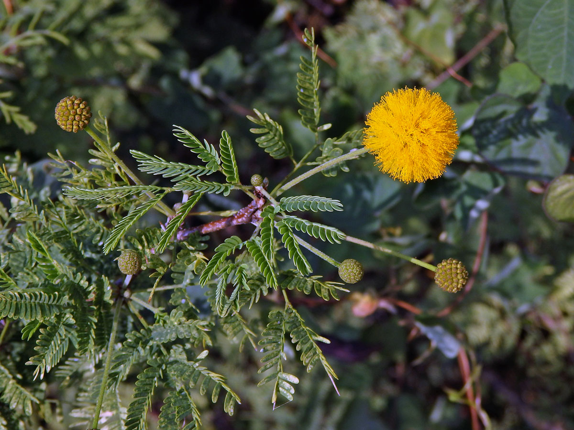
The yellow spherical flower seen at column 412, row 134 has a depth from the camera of 6.6 cm.
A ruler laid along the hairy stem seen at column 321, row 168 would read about 1.3 cm.
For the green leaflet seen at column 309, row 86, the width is 0.3 cm.
